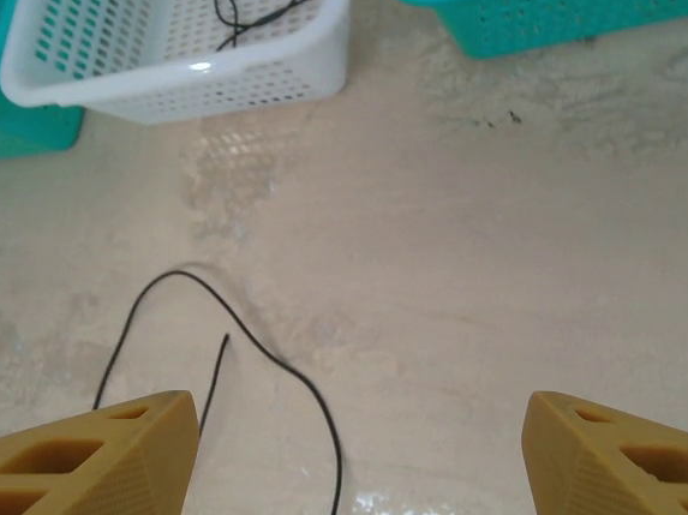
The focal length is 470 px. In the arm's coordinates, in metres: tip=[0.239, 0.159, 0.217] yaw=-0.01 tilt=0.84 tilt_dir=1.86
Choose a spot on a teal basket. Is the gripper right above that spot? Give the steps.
Teal basket: at (513, 5)
Where the gripper would land: (470, 406)
Offset right in the picture ≈ 0.047 m
Offset up in the picture ≈ 0.214 m
Picture right, in the arm's axes = (cos(yaw), sin(yaw)) = (cos(-0.01), sin(-0.01)) = (1.000, -0.010)
Picture up, in the arm's axes = (-sin(yaw), cos(yaw)) = (0.010, 1.000)
Move = offset right · picture right + offset up · picture up = 0.047 · (1.000, -0.010) + 0.214 · (0.010, 1.000) = (0.049, 0.214) m
Target = tip + move = (0.239, 0.159) + (0.049, 0.214) = (0.288, 0.373) m
Length of the move = √(0.049² + 0.214²) = 0.220 m
Lined up (within 0.02 m)? 0.220 ≥ 0.02, so no
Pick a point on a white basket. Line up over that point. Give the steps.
White basket: at (115, 36)
Where the gripper would land: (470, 406)
Offset right in the picture ≈ -0.275 m
Offset up in the picture ≈ 0.302 m
Picture right, in the arm's axes = (cos(yaw), sin(yaw)) = (cos(-0.01), sin(-0.01)) = (1.000, -0.010)
Picture up, in the arm's axes = (-sin(yaw), cos(yaw)) = (0.010, 1.000)
Move = offset right · picture right + offset up · picture up = -0.275 · (1.000, -0.010) + 0.302 · (0.010, 1.000) = (-0.272, 0.305) m
Target = tip + move = (0.239, 0.159) + (-0.272, 0.305) = (-0.033, 0.464) m
Length of the move = √((-0.272)² + 0.305²) = 0.409 m
Lined up before the move (within 0.02 m)? 0.409 ≥ 0.02, so no
